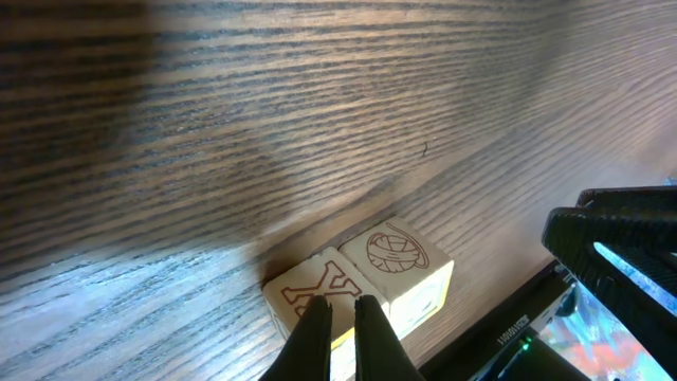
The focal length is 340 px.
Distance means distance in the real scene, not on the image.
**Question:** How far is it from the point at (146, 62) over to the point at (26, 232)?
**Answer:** about 4.0 centimeters

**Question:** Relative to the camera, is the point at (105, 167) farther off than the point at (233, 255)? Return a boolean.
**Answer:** false

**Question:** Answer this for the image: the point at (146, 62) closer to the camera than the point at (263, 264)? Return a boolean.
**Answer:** true

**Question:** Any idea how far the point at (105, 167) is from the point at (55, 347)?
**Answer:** about 4.8 centimeters

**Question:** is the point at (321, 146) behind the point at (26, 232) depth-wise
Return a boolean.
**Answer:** true

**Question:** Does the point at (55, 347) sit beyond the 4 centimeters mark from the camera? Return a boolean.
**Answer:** true

